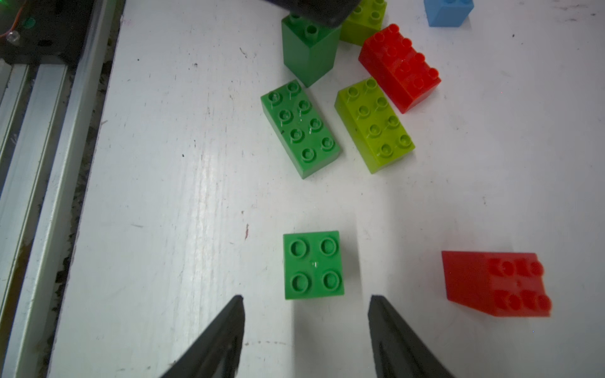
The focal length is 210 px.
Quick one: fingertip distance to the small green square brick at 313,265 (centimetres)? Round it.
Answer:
2
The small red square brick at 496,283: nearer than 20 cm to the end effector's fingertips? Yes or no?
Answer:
Yes
